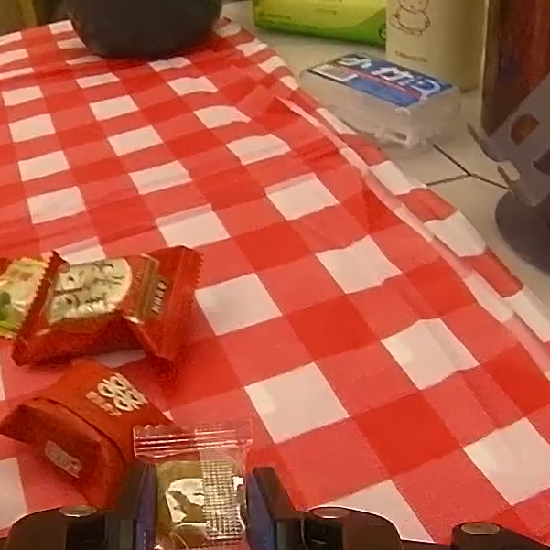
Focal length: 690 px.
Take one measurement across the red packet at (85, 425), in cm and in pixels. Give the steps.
Actual size ≈ 3.8 cm
Endpoints: (53, 467), (124, 376)
Apparent size = √((124 − 53)² + (467 − 376)²) = 115 px
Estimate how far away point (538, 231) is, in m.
0.300
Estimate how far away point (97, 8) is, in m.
0.482
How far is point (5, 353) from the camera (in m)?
0.271
